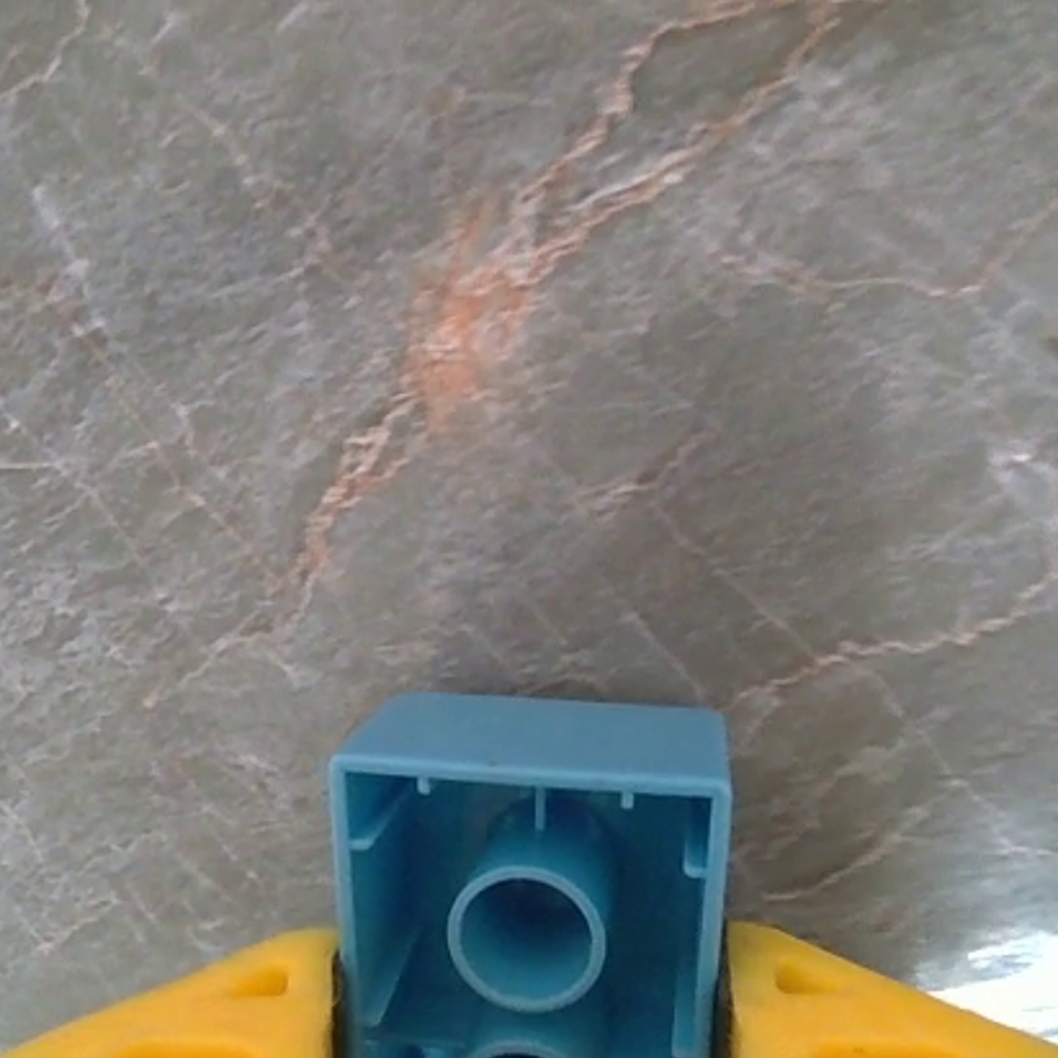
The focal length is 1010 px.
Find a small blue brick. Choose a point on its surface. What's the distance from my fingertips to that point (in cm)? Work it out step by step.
Where the fingertips would meet: pixel (542, 980), depth ~ 9.3 cm
Small blue brick: pixel (531, 848), depth ~ 8.3 cm
Ahead = object depth - fingertip depth = 8.3 - 9.3 = -1.0 cm
Right of the fingertips ~ -0.1 cm
Down from the fingertips ~ -1.5 cm
Distance = sqrt(ahead**2 + right**2 + down**2) = sqrt((-1.0)**2 + (-0.1)**2 + (-1.5)**2) = 1.8 cm
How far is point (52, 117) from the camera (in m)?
0.100
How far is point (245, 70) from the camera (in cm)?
9.6
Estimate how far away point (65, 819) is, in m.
0.115
